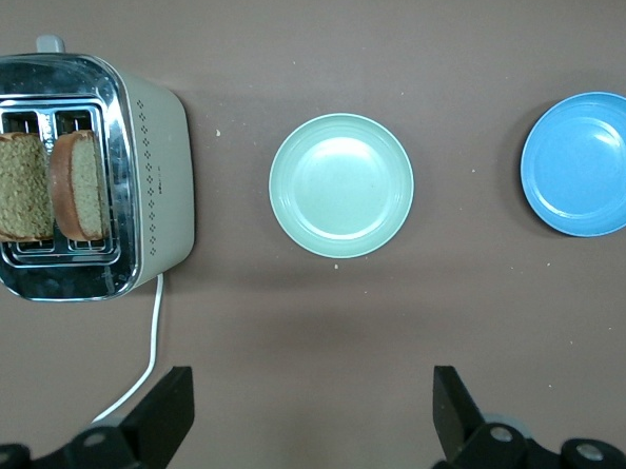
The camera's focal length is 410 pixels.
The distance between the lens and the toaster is thirty-nine centimetres.
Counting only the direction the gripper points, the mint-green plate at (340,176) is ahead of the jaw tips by forty-two centimetres.
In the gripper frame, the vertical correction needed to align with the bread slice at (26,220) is four centimetres up.
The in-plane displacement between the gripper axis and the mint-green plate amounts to one centimetre right and nine centimetres up.
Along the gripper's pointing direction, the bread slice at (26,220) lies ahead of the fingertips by twenty-four centimetres.
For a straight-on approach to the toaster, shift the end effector twenty-six centimetres left and seventeen centimetres up.
